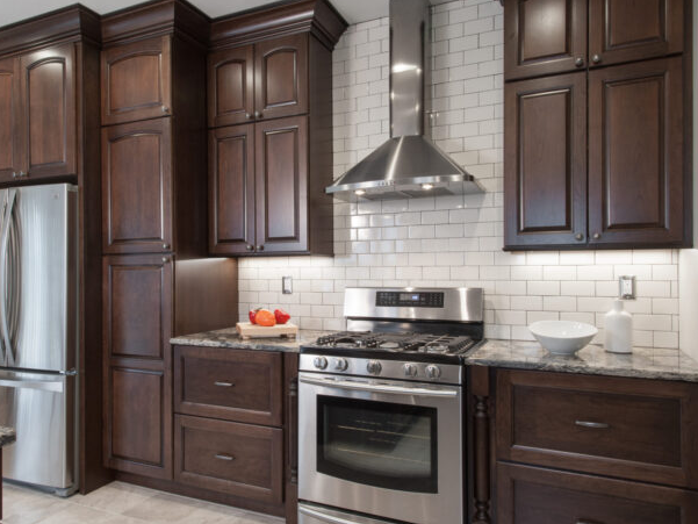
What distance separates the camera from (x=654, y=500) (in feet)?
6.92

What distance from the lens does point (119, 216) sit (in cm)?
311

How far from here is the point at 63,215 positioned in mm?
2954

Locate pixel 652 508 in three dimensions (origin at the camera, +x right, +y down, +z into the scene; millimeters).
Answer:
(1120, 915, 2116)

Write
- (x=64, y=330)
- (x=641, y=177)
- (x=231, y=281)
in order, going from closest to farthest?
(x=641, y=177)
(x=64, y=330)
(x=231, y=281)

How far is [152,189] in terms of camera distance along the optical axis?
9.92ft

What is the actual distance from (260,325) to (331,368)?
59cm

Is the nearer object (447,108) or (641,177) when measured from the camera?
(641,177)

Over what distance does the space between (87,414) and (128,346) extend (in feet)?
1.45

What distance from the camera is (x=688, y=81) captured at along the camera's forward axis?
2345 mm

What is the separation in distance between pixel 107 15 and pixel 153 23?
12.9 inches

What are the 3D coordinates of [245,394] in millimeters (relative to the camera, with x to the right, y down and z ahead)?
(-538, 686, 2781)

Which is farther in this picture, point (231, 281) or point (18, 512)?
point (231, 281)

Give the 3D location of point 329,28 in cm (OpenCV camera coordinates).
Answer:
(-12, -137, 317)

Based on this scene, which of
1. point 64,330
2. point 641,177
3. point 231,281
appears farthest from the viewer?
point 231,281

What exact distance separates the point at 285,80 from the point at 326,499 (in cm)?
224

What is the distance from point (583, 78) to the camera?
8.17 ft

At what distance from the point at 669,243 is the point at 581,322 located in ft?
1.96

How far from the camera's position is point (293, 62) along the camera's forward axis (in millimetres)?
3081

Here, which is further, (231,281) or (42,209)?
(231,281)

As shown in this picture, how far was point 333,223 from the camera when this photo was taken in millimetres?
3345

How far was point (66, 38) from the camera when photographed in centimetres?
304

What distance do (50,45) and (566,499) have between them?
140 inches
